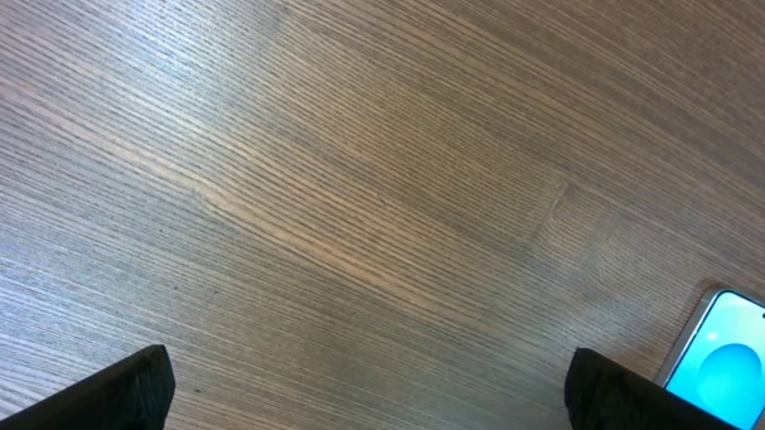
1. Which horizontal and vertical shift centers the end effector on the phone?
203 mm to the right / 112 mm down
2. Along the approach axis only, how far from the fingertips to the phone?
106 mm
